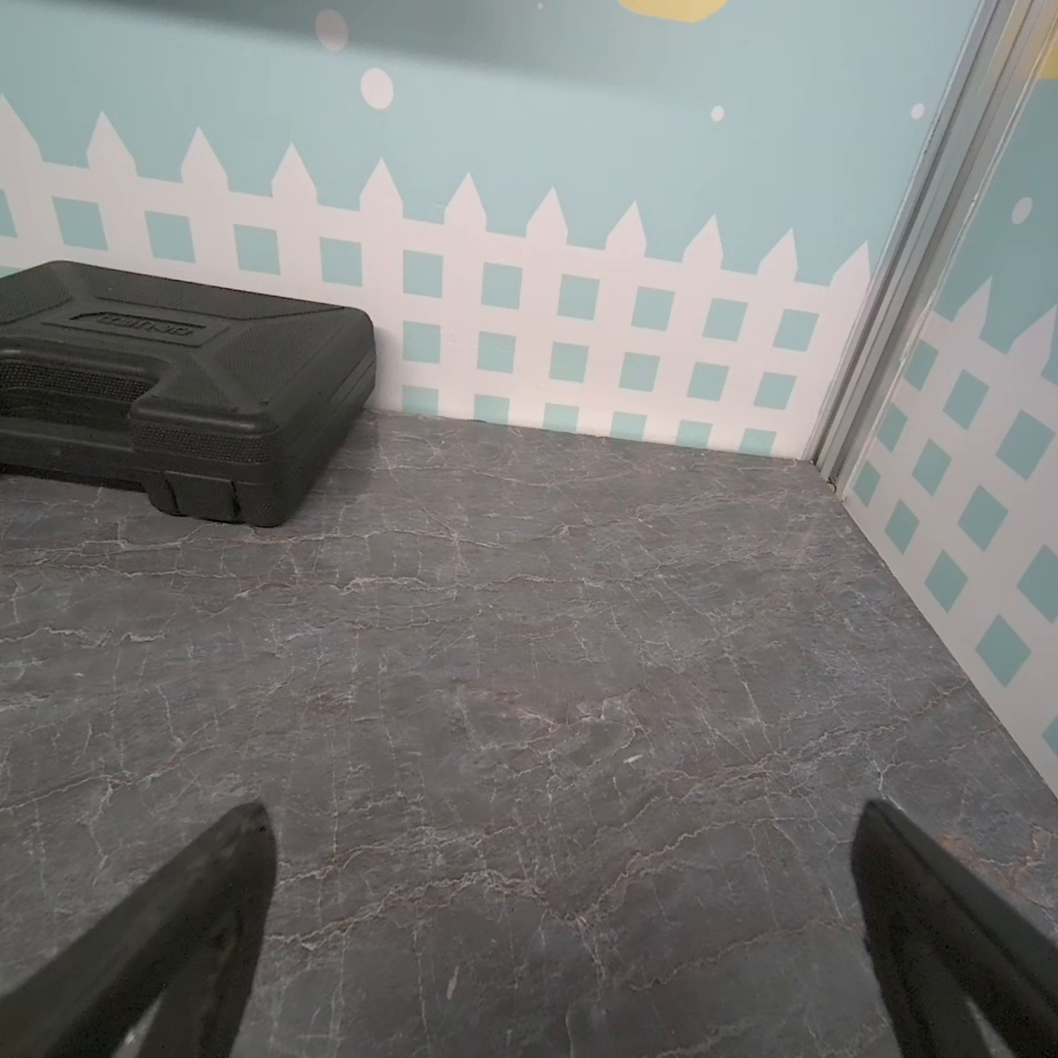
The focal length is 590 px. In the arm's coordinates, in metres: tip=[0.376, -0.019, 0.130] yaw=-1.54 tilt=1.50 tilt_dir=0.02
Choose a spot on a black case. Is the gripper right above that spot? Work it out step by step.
Black case: at (194, 391)
Where the gripper would land: below the picture
Offset right in the picture ≈ -0.190 m
Offset up in the picture ≈ 0.236 m
Picture right, in the arm's axes = (cos(yaw), sin(yaw)) = (cos(-1.54), sin(-1.54)) = (0.031, -1.000)
Picture up, in the arm's axes = (-sin(yaw), cos(yaw)) = (1.000, 0.031)
Move = offset right × picture right + offset up × picture up = -0.190 × (0.031, -1.000) + 0.236 × (1.000, 0.031) = (0.230, 0.197) m
Target = tip + move = (0.376, -0.019) + (0.230, 0.197) = (0.606, 0.178) m
Length of the move = √(0.230² + 0.197²) = 0.303 m
Lined up (within 0.02 m)? 0.303 ≥ 0.02, so no
